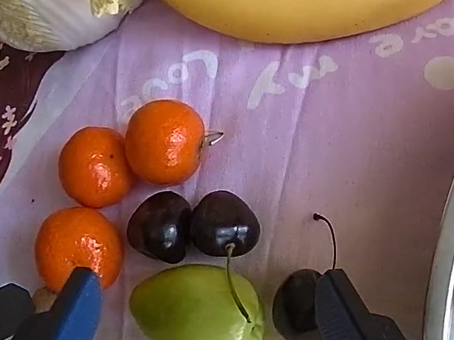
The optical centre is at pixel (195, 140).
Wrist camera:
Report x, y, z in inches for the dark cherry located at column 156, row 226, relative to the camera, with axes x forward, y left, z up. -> (6.6, 0.8, -1.0)
